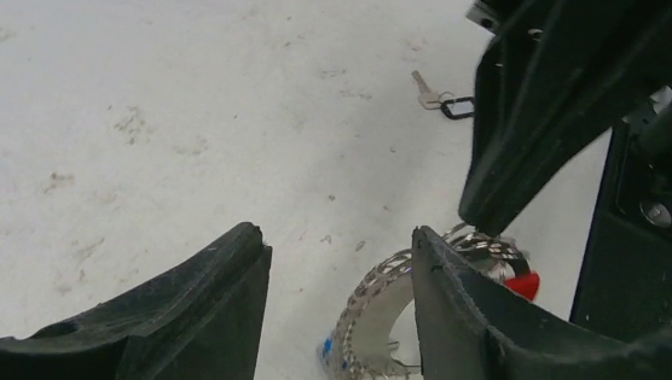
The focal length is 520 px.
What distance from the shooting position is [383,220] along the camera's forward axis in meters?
0.393

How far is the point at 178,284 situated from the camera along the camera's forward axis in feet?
0.321

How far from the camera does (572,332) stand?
7.4 centimetres

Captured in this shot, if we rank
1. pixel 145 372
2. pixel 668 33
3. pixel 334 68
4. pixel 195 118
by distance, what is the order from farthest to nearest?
pixel 334 68 → pixel 195 118 → pixel 668 33 → pixel 145 372

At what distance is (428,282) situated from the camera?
0.108 meters

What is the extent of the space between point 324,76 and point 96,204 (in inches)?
8.92

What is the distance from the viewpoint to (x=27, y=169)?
0.354 metres

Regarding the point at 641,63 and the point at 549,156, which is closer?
the point at 641,63

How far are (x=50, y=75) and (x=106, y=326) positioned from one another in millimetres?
396

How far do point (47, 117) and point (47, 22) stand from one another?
0.370 ft

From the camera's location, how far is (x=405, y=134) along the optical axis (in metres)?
0.454

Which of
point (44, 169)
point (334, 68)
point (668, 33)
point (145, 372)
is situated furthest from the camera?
point (334, 68)

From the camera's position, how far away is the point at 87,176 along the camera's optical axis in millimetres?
361

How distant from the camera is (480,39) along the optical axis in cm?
57.5

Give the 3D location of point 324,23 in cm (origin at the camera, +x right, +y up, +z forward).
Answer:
(-1.1, 17.0, 52.9)

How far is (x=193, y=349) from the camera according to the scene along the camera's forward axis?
86 millimetres

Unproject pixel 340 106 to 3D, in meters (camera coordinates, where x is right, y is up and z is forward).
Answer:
(0.004, 0.073, 0.458)

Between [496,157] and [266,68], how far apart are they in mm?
313

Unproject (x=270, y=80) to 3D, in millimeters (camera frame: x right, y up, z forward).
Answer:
(-57, 97, 459)

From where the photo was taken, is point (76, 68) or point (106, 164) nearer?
point (106, 164)

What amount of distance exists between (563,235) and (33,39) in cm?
46.3

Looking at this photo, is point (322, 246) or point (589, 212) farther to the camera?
point (589, 212)

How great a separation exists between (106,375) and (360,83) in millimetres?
443
